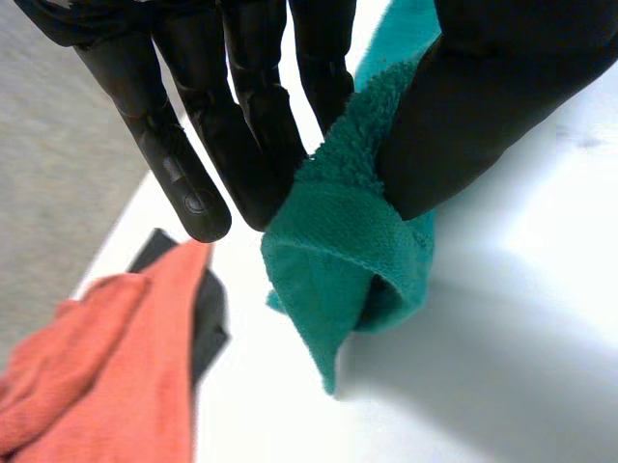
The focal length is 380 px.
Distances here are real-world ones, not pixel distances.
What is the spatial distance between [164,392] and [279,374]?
11.1 cm

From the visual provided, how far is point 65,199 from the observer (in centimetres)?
62.5

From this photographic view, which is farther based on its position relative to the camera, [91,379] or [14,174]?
[14,174]

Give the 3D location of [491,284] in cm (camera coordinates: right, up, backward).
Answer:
(9.1, -2.5, -19.1)

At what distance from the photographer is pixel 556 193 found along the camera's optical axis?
19.0 centimetres

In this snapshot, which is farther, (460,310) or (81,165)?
(81,165)

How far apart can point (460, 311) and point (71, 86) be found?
683mm

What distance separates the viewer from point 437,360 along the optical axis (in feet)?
0.61

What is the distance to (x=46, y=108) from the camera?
592 millimetres

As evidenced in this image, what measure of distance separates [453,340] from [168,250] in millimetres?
346

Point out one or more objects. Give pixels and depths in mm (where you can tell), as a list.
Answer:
- black cloth (208,318): 312 mm
- green towel (338,260)
- orange towel (98,386): 348 mm

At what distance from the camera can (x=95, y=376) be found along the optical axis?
0.35m

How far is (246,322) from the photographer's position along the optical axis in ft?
0.96

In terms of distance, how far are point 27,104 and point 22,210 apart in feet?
0.54

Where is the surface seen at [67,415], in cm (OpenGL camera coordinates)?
(-21.7, -16.2, -33.6)

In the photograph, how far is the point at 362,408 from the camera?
0.656 feet

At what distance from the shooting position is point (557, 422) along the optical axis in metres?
0.15

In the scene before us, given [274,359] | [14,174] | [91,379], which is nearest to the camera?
[274,359]
